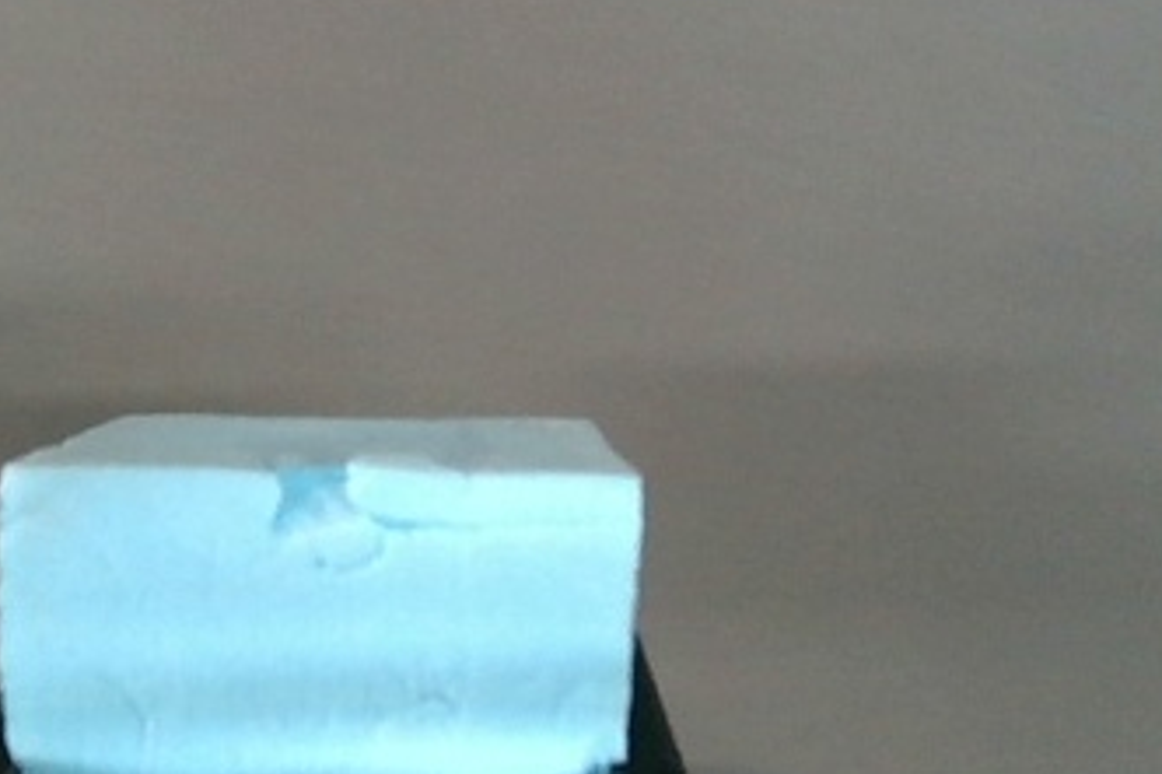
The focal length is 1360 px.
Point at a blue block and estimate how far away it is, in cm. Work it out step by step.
Location: (313, 653)
Edges: (8, 744), (624, 744)
Apparent size = 624 - 8 = 616 px
Physical size ≈ 5.9 cm
Distance = focal length * physical size / apparent size = 1360 * 5.9 / 616 = 13.0 cm
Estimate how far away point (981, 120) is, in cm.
32.2
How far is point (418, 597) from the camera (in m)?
0.128
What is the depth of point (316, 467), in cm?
12.9
